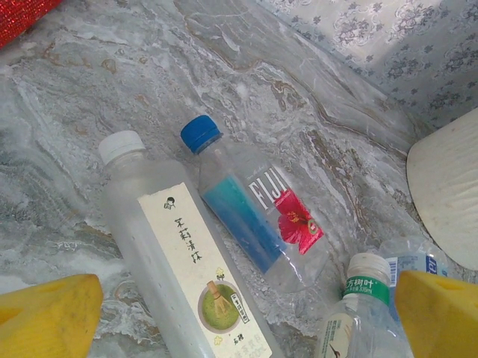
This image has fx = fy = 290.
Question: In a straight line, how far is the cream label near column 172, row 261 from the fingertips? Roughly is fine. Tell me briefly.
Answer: Estimated at 9 centimeters.

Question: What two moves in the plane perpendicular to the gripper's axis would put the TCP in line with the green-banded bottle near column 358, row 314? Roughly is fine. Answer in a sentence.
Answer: The gripper should go 10 centimeters right and 14 centimeters down.

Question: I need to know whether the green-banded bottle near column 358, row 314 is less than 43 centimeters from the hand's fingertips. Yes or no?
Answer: Yes.

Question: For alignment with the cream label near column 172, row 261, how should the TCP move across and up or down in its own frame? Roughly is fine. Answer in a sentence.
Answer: To center the cream label near column 172, row 261 on the tool axis, the gripper moves 4 centimeters left and 5 centimeters down.

